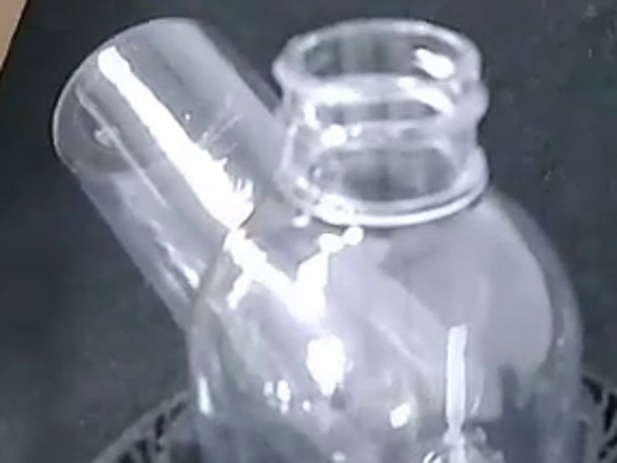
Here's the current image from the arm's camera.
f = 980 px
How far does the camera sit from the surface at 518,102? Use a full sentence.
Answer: The distance between the lens and the surface at 518,102 is 20.8 cm.
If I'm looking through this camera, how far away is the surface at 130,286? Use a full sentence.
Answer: The distance from the camera to the surface at 130,286 is 20.3 cm.
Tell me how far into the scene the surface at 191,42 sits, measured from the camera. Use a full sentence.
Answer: Measured from the camera, the surface at 191,42 is 18.8 cm away.
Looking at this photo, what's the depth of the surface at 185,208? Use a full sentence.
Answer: The distance from the camera to the surface at 185,208 is 17.2 cm.
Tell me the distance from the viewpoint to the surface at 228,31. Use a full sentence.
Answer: The range from the camera to the surface at 228,31 is 22.9 cm.
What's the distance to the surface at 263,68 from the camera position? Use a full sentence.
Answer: The surface at 263,68 sits 22.3 cm from the camera.
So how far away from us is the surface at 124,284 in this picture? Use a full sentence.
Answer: The surface at 124,284 is at a depth of 20.4 cm.
